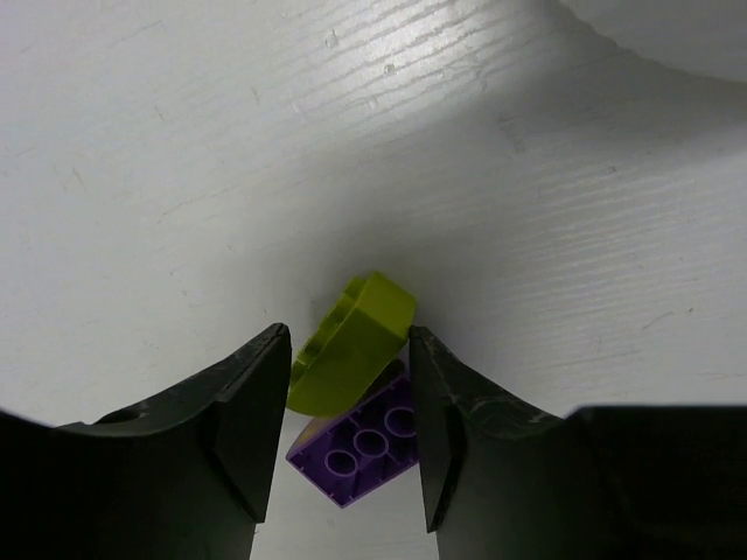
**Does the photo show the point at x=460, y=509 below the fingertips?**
yes

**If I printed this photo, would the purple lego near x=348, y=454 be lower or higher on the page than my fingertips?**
lower

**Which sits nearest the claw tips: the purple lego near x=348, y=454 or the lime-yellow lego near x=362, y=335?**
lime-yellow lego

